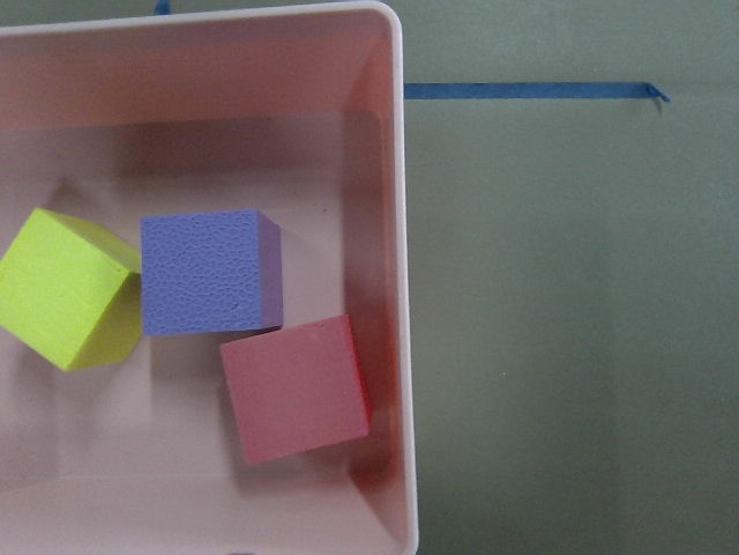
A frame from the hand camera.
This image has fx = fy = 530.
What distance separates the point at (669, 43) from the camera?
329 millimetres
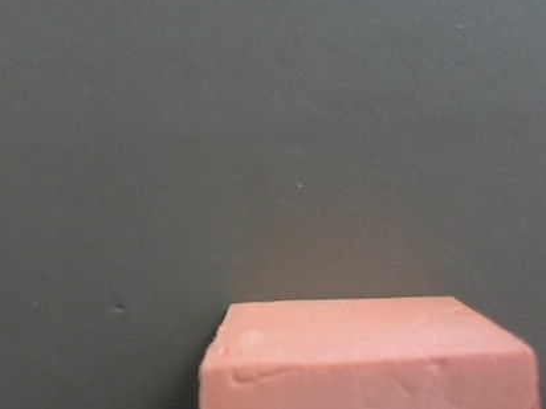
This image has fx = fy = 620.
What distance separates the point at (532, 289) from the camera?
169 millimetres
